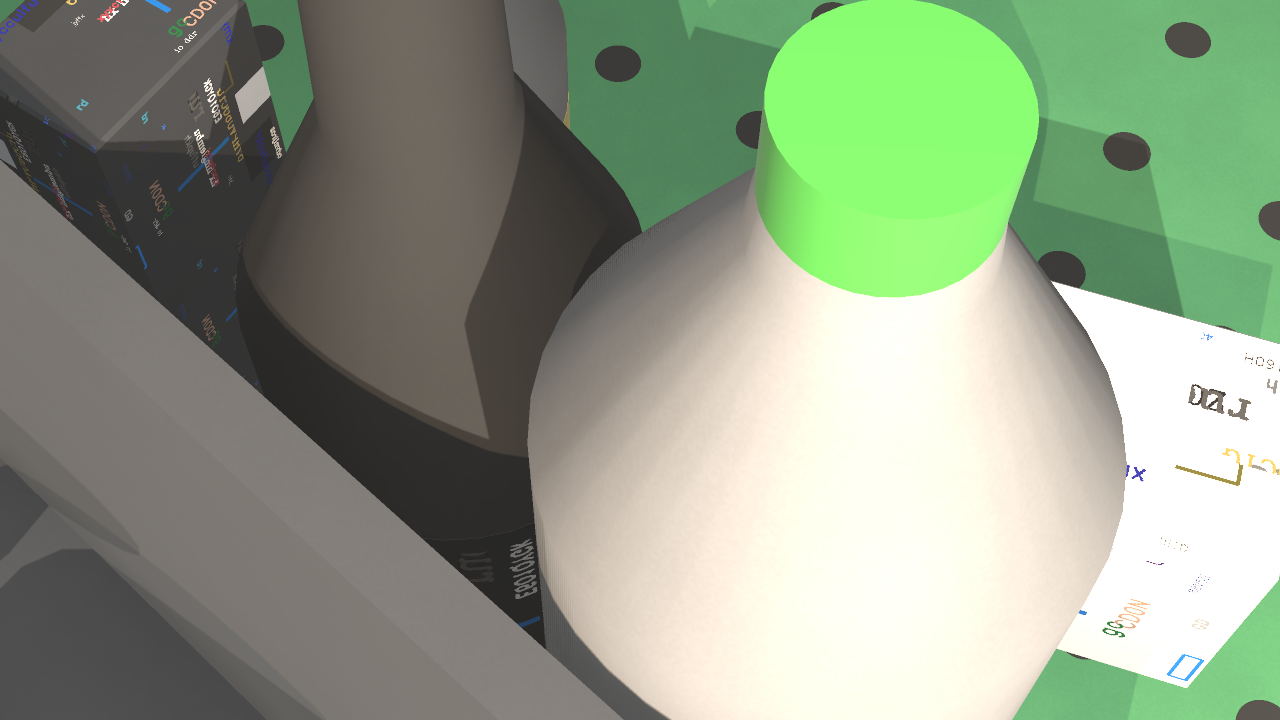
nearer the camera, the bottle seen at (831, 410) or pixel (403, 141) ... bottle seen at (831, 410)
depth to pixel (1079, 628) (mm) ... 479
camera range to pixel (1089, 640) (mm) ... 483
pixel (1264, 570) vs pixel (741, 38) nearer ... pixel (1264, 570)
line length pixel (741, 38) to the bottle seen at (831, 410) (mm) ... 396
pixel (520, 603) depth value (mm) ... 380
